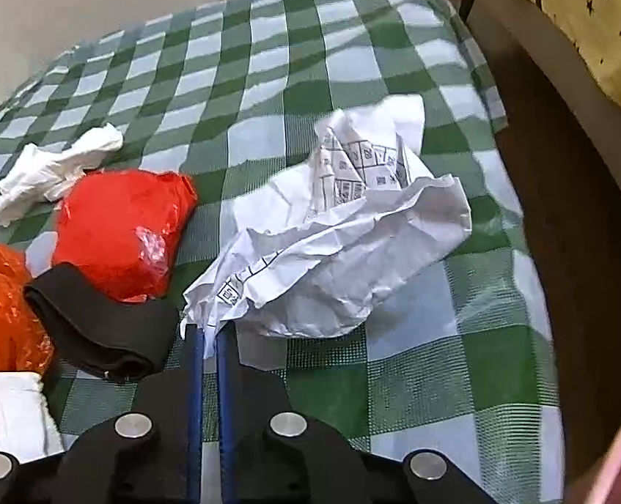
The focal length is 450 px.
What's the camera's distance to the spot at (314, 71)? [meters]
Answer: 0.268
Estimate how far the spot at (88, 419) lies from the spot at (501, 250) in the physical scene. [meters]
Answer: 0.166
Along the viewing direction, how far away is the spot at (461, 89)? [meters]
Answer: 0.226
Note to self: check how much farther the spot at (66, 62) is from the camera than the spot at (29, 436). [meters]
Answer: 0.290
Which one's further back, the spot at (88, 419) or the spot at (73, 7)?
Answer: spot at (73, 7)
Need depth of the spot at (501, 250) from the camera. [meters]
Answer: 0.155
